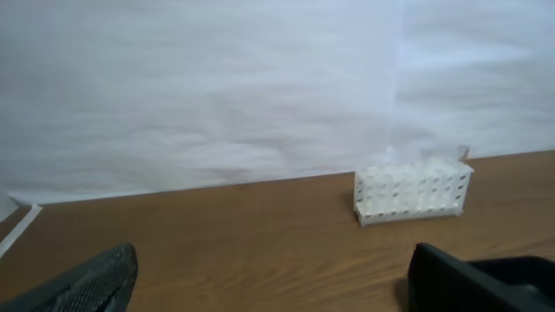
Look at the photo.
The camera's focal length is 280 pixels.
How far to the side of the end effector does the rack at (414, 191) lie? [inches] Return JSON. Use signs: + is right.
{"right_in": 9.0}
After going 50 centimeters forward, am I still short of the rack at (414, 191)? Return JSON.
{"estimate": false}
